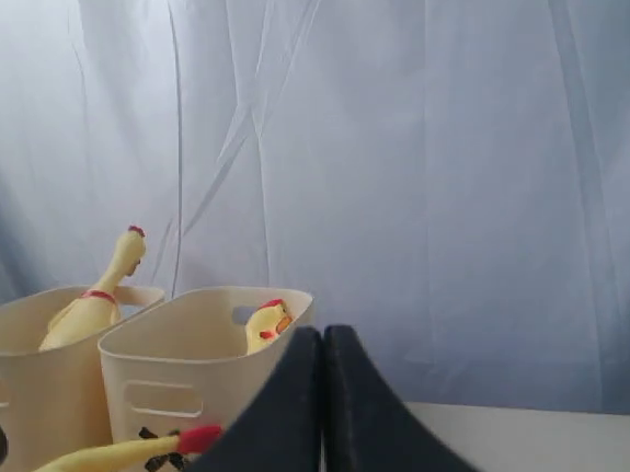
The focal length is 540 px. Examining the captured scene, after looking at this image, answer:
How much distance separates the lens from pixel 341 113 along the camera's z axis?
755mm

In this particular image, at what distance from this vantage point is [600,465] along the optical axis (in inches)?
21.10

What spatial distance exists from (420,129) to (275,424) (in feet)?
2.245

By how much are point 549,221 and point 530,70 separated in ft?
0.632

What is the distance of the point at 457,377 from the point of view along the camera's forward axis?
769mm

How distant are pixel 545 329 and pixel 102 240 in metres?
0.705

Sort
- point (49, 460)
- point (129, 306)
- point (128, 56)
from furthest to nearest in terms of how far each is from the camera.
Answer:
point (128, 56) → point (129, 306) → point (49, 460)

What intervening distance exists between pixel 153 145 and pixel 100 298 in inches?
10.79

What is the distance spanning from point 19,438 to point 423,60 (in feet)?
2.047

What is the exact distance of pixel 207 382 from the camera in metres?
0.477

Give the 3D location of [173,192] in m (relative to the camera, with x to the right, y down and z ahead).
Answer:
(-0.225, -0.070, 0.865)

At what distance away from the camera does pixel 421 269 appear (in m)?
0.762

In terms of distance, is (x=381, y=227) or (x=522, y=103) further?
(x=381, y=227)

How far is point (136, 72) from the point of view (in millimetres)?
839

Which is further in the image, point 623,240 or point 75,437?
point 623,240

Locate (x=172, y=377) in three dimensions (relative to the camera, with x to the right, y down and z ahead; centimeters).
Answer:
(-12.5, 12.4, 48.3)

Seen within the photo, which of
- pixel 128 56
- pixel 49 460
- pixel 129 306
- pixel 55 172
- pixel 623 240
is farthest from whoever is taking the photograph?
pixel 55 172

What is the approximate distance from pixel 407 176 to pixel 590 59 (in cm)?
26.0

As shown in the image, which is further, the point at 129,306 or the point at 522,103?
the point at 129,306

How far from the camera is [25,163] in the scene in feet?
3.087

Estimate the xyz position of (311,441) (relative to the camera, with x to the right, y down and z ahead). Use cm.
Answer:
(0.0, 2.9, 7.8)

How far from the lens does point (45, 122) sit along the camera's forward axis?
0.911 metres

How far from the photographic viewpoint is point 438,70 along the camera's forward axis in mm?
701
